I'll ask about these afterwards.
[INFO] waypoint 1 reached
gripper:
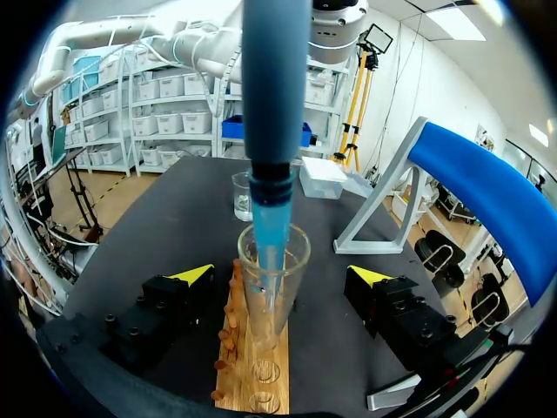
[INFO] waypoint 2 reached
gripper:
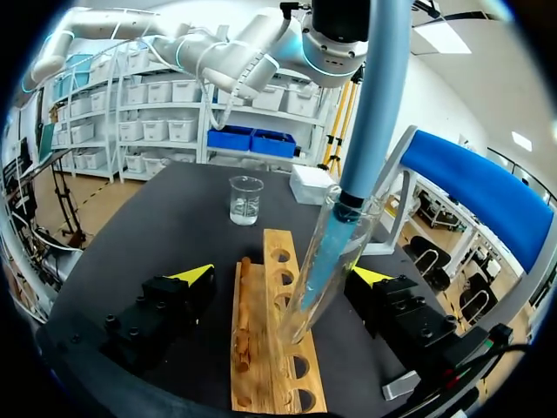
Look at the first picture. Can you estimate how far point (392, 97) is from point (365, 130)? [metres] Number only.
0.63

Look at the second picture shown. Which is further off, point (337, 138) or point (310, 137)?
point (310, 137)

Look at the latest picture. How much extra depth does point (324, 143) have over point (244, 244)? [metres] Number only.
1.40

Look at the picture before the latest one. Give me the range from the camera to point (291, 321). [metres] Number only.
0.21

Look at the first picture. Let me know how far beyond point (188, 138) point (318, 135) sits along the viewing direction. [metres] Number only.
0.51

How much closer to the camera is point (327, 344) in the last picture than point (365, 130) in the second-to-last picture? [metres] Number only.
1.92

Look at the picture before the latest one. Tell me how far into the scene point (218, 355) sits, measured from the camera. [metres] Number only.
0.15

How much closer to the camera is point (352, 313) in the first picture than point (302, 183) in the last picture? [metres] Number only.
0.25

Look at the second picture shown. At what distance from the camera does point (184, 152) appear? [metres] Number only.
1.84

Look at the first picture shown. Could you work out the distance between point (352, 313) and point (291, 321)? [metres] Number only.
0.09

